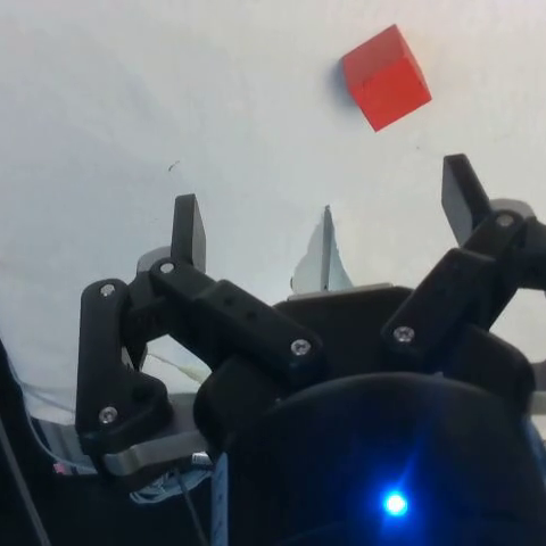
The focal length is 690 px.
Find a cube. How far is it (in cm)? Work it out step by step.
Position in the image: (387, 77)
Opposite edges: (362, 43), (404, 115)
Size in the image = √((404 − 362)² + (115 − 43)²) = 83 px
Actual size ≈ 6.8 cm
Depth = focal length × actual size ÷ size in the image = 690 × 6.8 ÷ 83 = 56.5 cm
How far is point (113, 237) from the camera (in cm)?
71.5
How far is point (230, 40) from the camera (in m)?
0.56
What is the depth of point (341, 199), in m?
0.68
